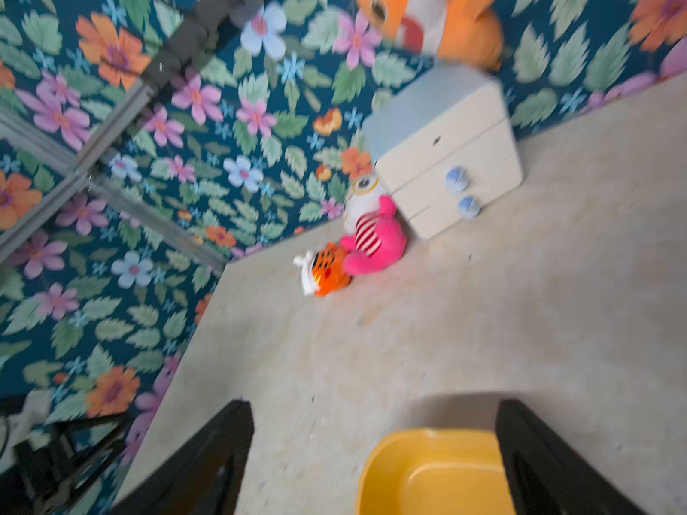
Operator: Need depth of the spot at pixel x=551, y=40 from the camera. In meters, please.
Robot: 0.382 meters
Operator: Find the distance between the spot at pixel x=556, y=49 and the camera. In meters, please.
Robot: 0.387 meters
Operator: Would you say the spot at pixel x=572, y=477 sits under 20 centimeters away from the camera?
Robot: Yes
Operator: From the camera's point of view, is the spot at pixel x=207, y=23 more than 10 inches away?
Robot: Yes
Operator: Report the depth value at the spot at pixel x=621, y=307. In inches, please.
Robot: 10.8 inches
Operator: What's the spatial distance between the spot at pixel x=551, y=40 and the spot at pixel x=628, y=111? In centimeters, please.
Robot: 15.0 centimeters
